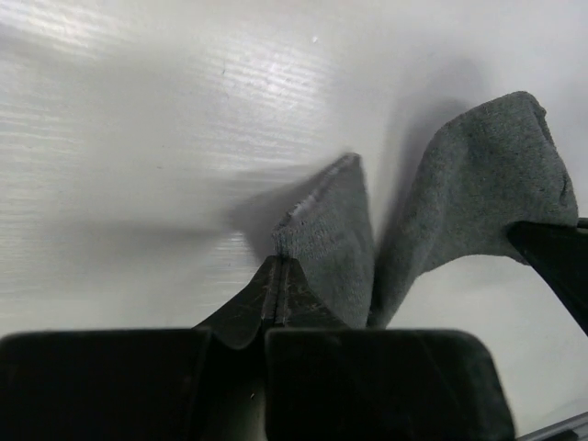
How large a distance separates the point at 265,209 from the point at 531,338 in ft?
1.009

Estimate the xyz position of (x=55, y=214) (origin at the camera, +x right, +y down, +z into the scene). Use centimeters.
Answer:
(-9.2, -0.4, 13.6)

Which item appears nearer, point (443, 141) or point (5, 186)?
point (5, 186)

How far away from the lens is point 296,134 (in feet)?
0.543

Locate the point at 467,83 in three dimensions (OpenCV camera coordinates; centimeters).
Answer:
(9.4, -7.9, 19.7)

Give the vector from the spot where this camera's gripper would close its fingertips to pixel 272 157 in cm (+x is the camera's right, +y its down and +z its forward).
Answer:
(-0.5, -4.7, 1.5)

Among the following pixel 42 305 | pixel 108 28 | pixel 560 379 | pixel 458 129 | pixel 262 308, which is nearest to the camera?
pixel 262 308

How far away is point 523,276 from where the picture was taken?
289mm

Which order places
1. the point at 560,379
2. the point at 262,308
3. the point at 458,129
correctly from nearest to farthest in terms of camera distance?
the point at 262,308
the point at 458,129
the point at 560,379

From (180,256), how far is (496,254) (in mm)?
165

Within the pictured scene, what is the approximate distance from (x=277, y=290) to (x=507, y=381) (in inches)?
13.61

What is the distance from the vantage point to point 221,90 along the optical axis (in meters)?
0.145

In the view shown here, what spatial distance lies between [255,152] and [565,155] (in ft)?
0.774

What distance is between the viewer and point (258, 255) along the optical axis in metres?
0.180

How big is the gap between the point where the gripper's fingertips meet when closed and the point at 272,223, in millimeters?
33

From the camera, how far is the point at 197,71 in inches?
5.47

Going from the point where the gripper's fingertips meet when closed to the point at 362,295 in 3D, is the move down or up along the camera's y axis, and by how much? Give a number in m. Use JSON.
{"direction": "down", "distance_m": 0.020}

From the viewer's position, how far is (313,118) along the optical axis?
6.56 inches

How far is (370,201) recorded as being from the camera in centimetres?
19.8

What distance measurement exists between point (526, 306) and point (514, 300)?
24mm

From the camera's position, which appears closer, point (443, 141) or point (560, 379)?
point (443, 141)

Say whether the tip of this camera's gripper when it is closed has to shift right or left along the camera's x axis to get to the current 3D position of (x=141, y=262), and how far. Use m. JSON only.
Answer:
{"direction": "left", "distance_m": 0.062}

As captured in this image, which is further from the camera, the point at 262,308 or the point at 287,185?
the point at 287,185

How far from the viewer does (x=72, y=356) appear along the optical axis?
33mm

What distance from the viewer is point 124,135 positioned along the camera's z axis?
136 millimetres

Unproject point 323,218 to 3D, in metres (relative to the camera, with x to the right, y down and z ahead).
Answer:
(0.013, -0.003, 0.166)

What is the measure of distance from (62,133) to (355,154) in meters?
0.121
